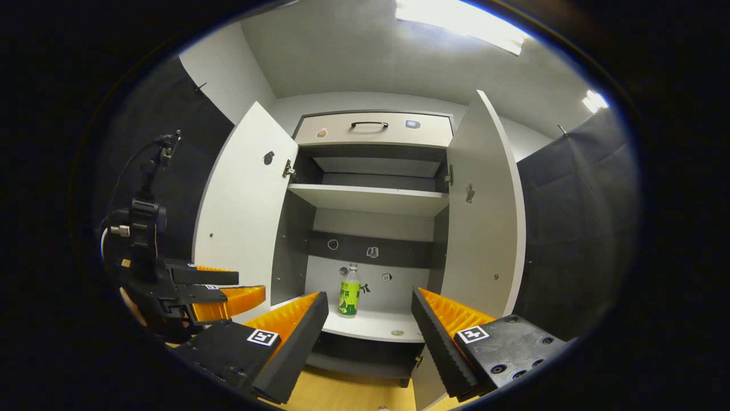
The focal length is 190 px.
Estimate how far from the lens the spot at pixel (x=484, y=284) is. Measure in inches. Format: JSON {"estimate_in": 7.8}
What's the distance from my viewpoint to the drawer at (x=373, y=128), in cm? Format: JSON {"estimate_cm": 51.3}
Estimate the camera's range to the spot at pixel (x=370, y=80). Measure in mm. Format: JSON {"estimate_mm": 1756}
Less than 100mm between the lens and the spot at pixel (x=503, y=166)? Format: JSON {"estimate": false}
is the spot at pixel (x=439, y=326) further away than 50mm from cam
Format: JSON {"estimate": true}
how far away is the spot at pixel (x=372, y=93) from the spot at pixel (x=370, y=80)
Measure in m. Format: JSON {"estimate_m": 0.235}
